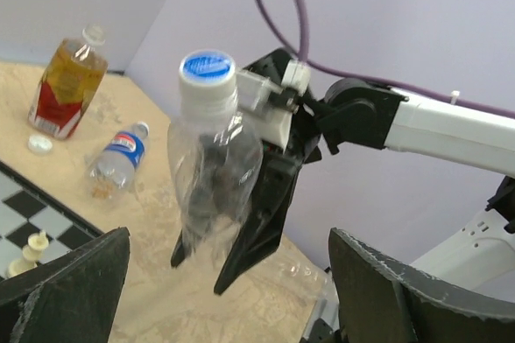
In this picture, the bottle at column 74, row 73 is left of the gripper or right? left
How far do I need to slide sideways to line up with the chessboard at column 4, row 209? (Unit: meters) left by 0.26m
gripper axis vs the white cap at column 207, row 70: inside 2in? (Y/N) Y
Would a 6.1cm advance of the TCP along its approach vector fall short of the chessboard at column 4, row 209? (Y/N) Y
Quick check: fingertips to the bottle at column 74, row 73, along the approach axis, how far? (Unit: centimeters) roughly 36cm
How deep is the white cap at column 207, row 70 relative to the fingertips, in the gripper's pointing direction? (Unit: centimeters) roughly 8cm
